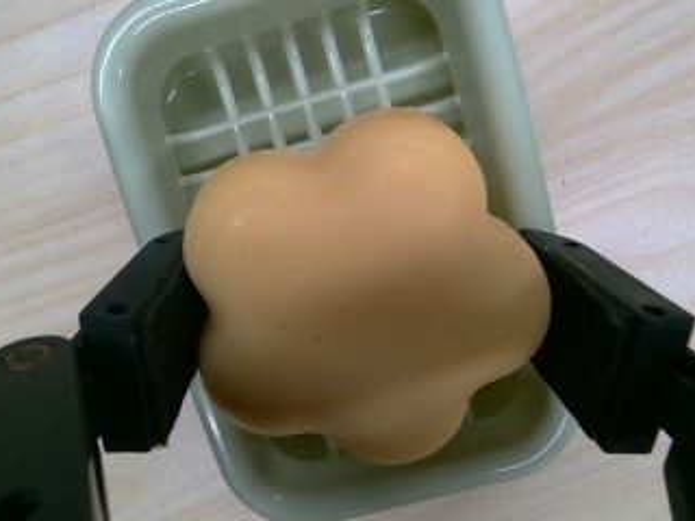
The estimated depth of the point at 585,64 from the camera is 126 millimetres.
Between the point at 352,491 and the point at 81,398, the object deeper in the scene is the point at 352,491.
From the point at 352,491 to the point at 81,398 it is 73 millimetres.
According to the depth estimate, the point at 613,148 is 130 millimetres from the camera.
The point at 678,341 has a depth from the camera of 71 millimetres.
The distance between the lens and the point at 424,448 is 83 millimetres.
